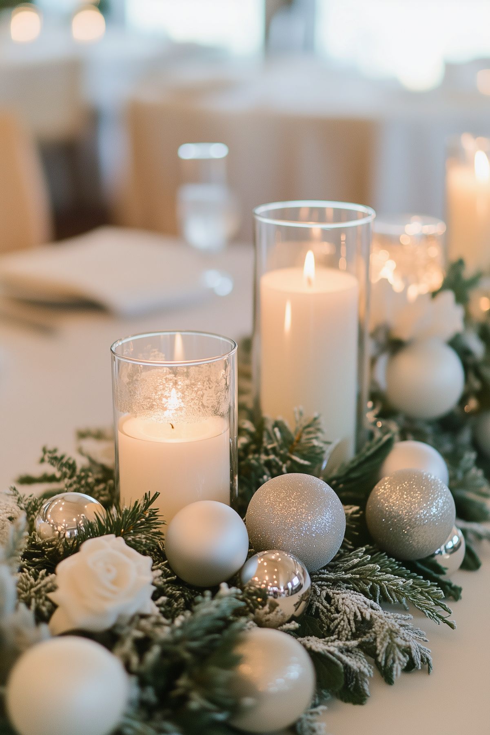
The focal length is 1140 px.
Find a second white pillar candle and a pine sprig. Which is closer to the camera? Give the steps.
Second white pillar candle: pixel (311, 348), depth ≈ 87.7 cm
Pine sprig: pixel (385, 582), depth ≈ 75.0 cm
Compare the depths: 75.0 < 87.7
Closer to the camera: pine sprig
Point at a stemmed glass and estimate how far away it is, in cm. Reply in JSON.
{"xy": [206, 206], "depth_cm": 140.4}
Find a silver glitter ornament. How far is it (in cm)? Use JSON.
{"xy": [297, 519], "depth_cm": 74.4}
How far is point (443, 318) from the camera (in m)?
0.959
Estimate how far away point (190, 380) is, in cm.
75.6
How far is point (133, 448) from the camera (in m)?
0.764
